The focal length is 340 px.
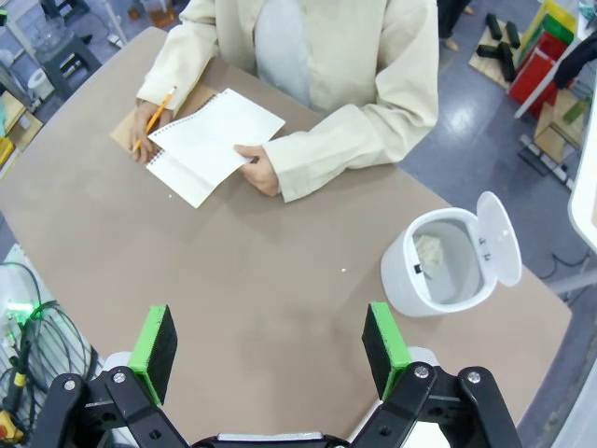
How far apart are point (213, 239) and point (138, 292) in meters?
0.160

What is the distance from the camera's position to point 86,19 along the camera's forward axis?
1.958 metres

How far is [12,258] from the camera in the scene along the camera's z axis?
66.6 cm

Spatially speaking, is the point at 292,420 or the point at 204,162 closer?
the point at 292,420

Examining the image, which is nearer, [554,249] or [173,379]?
[173,379]

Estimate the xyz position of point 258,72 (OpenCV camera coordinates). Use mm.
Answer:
(-89, -355, 696)

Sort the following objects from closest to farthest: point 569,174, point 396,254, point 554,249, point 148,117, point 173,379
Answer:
point 396,254
point 173,379
point 148,117
point 554,249
point 569,174

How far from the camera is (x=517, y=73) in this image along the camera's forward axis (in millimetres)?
1680

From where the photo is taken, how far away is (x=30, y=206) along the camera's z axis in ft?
1.876

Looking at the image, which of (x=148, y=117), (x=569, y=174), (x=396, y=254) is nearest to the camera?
(x=396, y=254)

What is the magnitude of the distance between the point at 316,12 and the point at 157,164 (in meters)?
0.391

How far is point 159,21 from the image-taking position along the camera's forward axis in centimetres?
181.4

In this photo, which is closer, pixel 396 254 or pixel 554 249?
pixel 396 254

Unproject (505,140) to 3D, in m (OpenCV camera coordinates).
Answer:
(1.168, -0.515, 1.625)

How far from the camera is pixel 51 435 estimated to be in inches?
2.38

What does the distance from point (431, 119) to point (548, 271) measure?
1434mm

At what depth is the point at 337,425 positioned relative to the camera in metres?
0.466

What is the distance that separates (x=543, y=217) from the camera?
1503mm

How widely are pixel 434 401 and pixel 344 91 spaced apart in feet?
1.870

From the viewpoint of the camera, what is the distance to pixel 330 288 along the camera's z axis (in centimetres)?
52.7

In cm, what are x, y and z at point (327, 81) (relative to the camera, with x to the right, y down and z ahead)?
(5.1, -26.6, 56.0)

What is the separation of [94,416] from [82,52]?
2144mm

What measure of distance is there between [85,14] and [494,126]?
3.148 m
